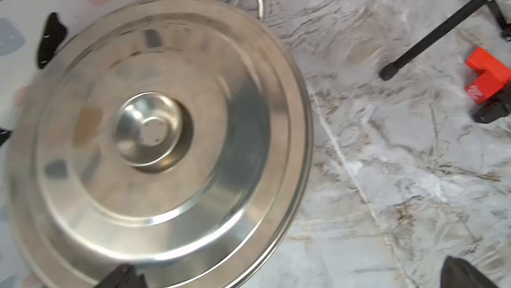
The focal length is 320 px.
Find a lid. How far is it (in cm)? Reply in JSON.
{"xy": [218, 156], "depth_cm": 25.8}
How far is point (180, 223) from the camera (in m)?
0.24
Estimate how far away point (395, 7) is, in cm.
50.1
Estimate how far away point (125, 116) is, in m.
0.26
